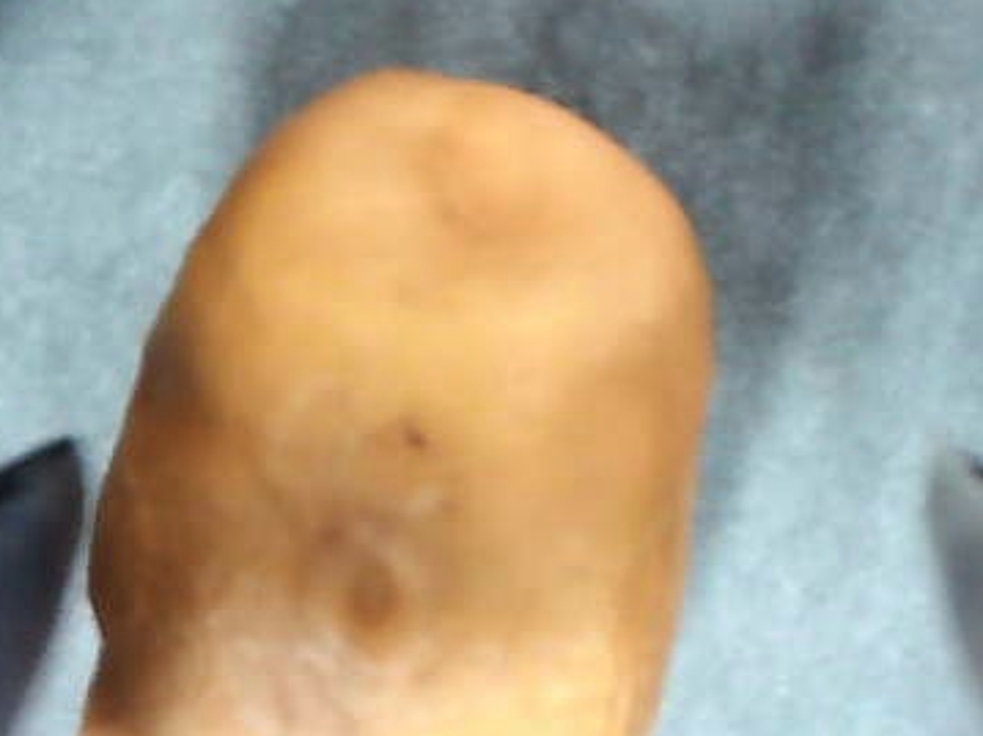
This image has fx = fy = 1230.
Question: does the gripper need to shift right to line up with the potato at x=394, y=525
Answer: no

